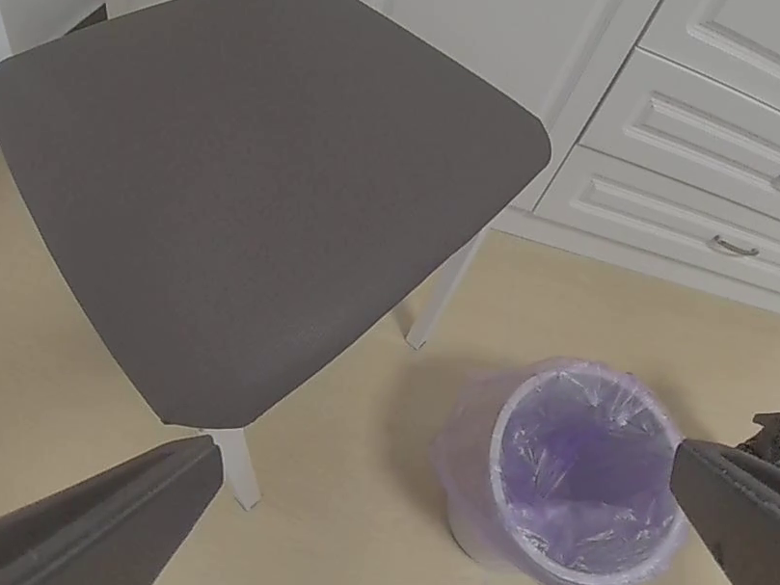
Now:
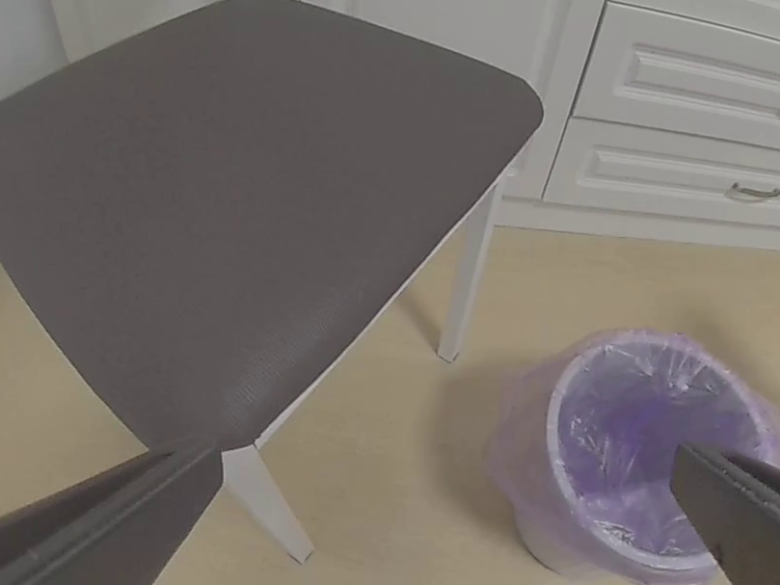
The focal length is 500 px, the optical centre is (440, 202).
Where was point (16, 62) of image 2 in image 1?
out of view
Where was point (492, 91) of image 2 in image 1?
[508, 127]
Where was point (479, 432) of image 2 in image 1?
[430, 420]
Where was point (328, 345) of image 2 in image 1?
[322, 348]
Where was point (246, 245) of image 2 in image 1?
[264, 244]
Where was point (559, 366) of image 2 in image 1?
[515, 381]
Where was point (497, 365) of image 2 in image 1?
[459, 361]
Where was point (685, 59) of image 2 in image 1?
[695, 114]
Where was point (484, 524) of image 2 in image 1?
[418, 505]
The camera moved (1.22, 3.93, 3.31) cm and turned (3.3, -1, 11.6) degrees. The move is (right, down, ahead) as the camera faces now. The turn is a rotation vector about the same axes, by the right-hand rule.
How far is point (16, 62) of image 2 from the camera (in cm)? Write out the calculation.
Same point in image 1: out of view, so can't triangulate
Estimated depth ~ 75.7 cm
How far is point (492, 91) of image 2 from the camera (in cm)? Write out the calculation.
Same point in image 1: (508, 127)
Lens distortion: small
Without the rotation = (508, 127) rotated by (-3.3, 1, -11.6) degrees = (503, 143)
Disparity in y = 143 - 91 = 52 px
Pixels from centre = 143 - 202 = -59 px
Depth = (focal length * move down - pixels from centre * move ahead) / disparity = (500 * 3.93 - (-59) * 3.31) / 52 = (1965 - (-195.29)) / 52 = 2160.29 / 52 = 41.5 cm
